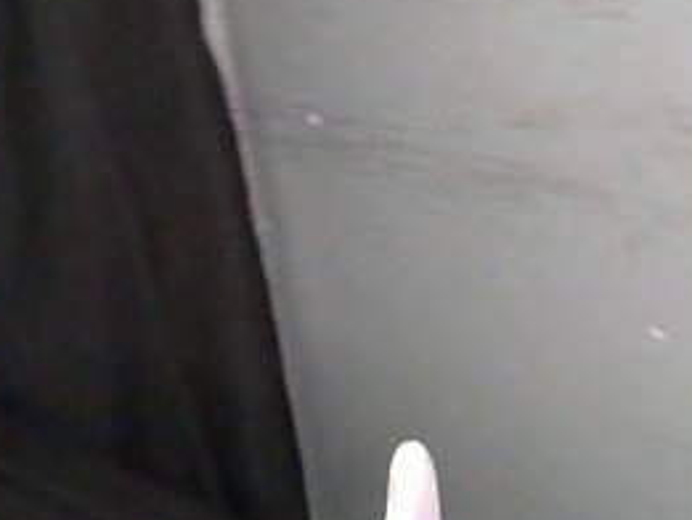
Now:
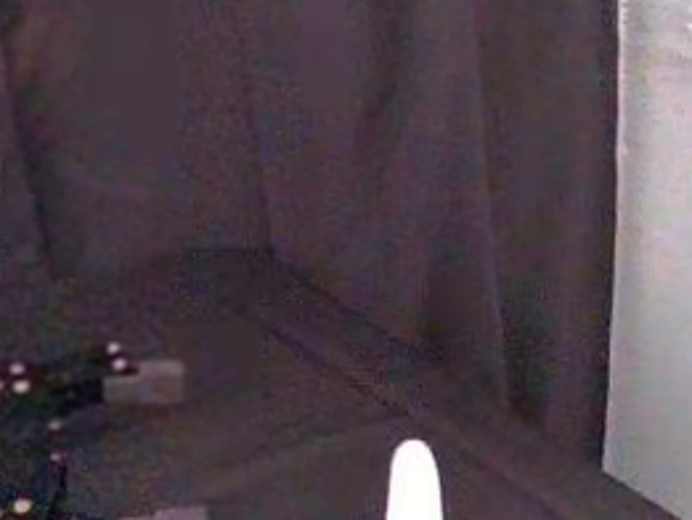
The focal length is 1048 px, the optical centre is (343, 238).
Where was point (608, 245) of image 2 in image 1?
[266, 306]
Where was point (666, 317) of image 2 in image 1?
[328, 358]
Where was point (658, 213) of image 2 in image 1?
[303, 271]
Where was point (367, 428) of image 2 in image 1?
out of view
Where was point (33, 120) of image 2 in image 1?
out of view
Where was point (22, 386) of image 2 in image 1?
out of view
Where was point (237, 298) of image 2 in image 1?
out of view
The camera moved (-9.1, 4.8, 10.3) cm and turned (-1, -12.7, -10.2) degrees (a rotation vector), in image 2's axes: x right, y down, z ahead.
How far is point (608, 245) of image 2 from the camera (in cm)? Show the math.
In image 1: (266, 306)
Lens distortion: small
Corrected for the turn = (266, 306) rotated by (1, 12.7, 10.2) degrees = (489, 294)
Parallax in x = 489 - 608 = -119 px
Pixels from centre = 489 - 343 = 146 px
Depth = (focal length * move right - pixels from centre * move ahead) / parallax = (1048 * (-9.1) - 146 * 10.3) / (-119) = (-9536.8 - 1503.8) / (-119) = -11040.6 / (-119) = 92.8 cm
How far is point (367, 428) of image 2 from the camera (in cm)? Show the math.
In image 1: out of view, so can't triangulate
Estimated depth ≈ 63.5 cm
